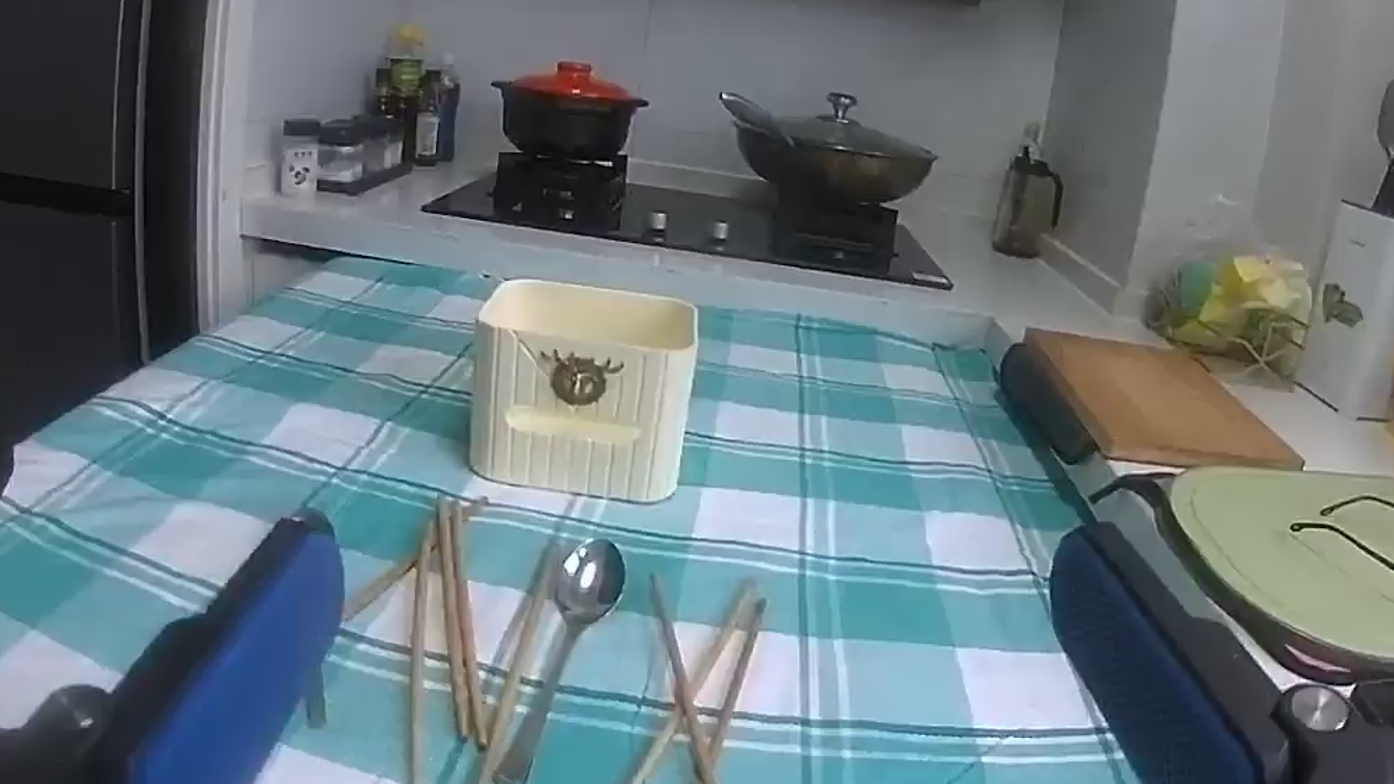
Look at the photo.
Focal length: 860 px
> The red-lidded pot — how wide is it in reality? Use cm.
The red-lidded pot: about 20.4 centimeters.
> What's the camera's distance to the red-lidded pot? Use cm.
Its depth is about 129.2 centimeters.
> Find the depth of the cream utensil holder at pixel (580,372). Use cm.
It's about 60.8 centimeters away.
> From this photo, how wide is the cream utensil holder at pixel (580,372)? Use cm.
Approximately 16.0 centimeters.
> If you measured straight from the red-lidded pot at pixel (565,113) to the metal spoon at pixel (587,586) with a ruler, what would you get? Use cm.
I get 91.1 centimeters.
